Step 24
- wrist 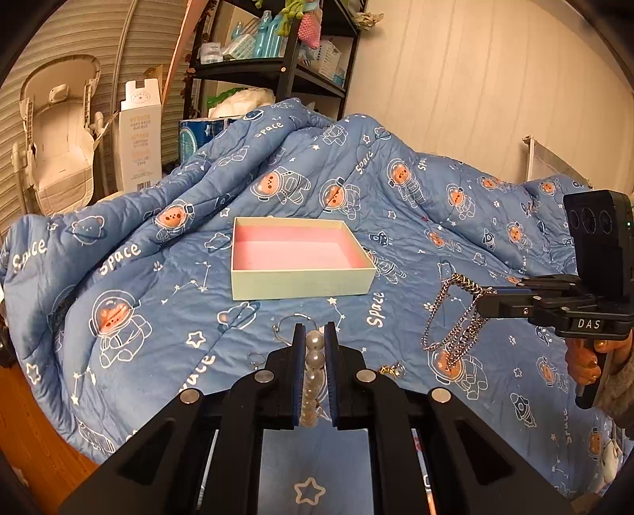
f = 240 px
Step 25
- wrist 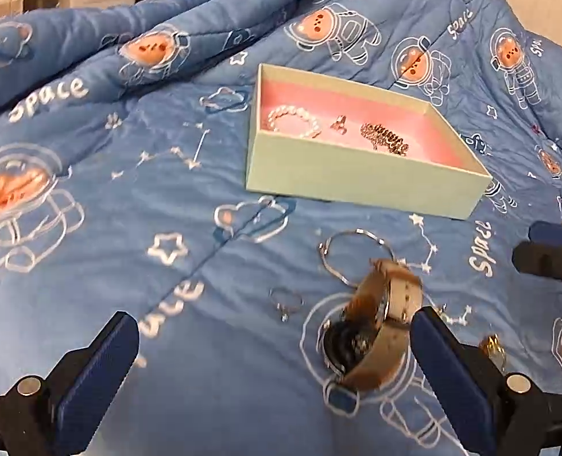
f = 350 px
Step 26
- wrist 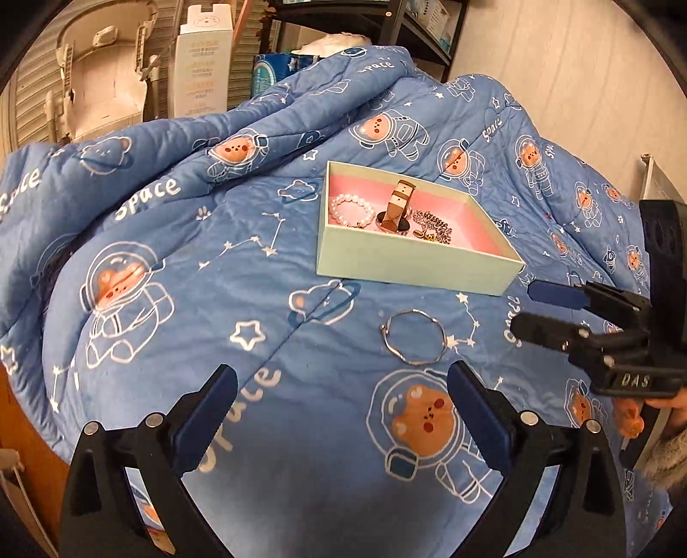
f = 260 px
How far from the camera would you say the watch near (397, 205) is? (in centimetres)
~24.6 centimeters

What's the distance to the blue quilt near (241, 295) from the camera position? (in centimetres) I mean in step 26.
~17.7 centimeters

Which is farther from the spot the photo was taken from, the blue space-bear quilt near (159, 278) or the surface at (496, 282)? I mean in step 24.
the surface at (496, 282)

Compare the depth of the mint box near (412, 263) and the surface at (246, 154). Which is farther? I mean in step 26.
the surface at (246, 154)

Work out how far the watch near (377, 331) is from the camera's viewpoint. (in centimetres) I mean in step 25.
~14.1 centimeters

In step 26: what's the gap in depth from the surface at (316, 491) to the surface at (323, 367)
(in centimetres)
~5.5 centimeters

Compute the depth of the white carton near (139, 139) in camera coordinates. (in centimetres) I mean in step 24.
~41.3 centimeters

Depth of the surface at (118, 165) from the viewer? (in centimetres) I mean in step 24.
~42.1 centimeters

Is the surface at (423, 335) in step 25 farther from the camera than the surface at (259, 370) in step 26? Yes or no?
no

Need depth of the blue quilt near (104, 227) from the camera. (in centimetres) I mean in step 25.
~18.6 centimeters

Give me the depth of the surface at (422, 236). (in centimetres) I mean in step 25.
~25.3 centimeters

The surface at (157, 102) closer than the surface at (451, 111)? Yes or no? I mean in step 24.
yes

